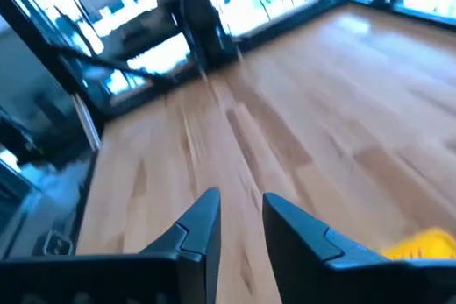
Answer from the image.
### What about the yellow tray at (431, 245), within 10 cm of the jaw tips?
nope

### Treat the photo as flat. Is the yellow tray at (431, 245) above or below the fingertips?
below

